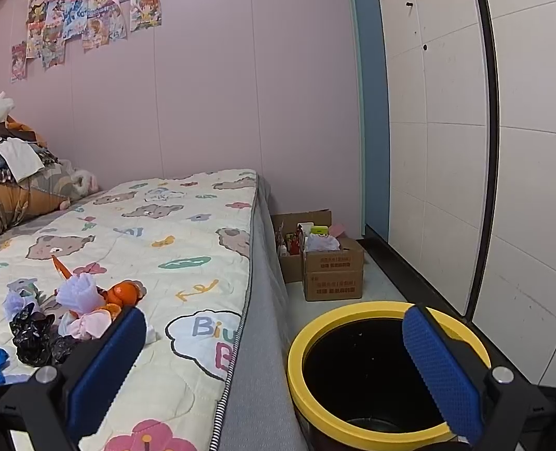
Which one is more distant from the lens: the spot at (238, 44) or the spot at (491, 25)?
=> spot at (238, 44)
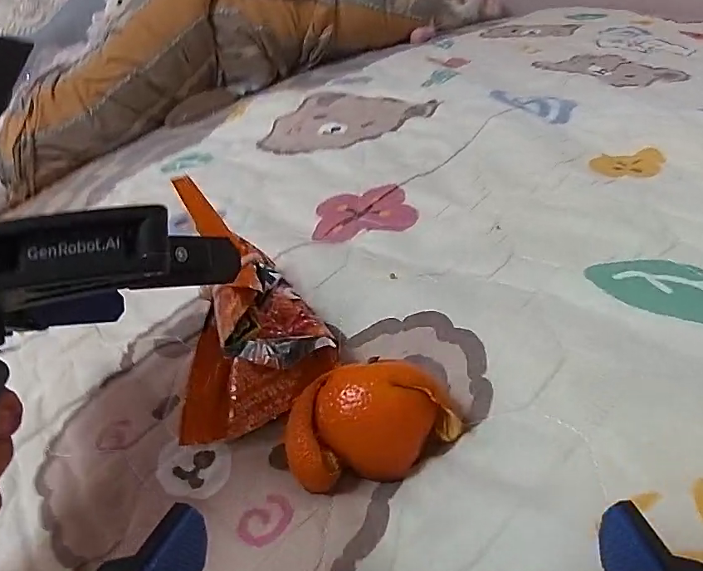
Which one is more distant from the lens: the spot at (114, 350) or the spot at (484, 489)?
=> spot at (114, 350)
